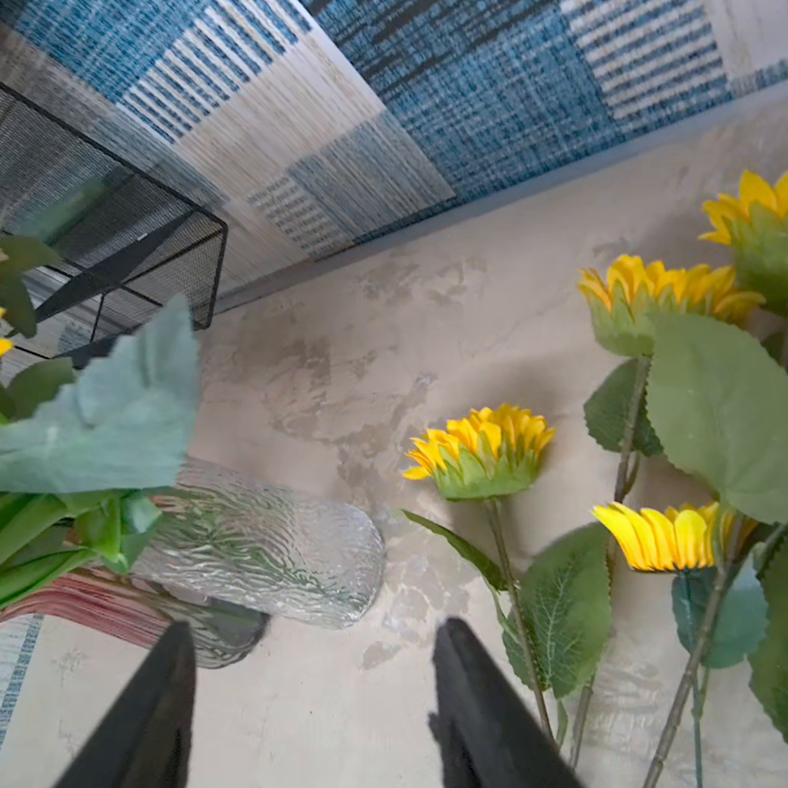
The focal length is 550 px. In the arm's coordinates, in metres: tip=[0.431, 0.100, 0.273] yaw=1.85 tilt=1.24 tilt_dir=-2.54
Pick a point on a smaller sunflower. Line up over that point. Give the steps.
Smaller sunflower: at (478, 459)
Spot straight below the gripper: (707, 746)
Error right in the image ≈ -0.057 m
Error up in the image ≈ 0.130 m
Image right, in the arm's axes = (cos(yaw), sin(yaw)) = (cos(1.85), sin(1.85)) = (-0.276, 0.961)
Image up, in the arm's axes = (-sin(yaw), cos(yaw)) = (-0.961, -0.276)
Move = error right · image right + error up · image up = -0.057 · (-0.276, 0.961) + 0.130 · (-0.961, -0.276) = (-0.109, -0.091) m
Goal = tip + move = (0.431, 0.100) + (-0.109, -0.091) = (0.322, 0.009) m
Length of the move = √((-0.109)² + (-0.091)²) = 0.142 m
Already lined up (within 0.02 m)? 0.142 ≥ 0.02, so no
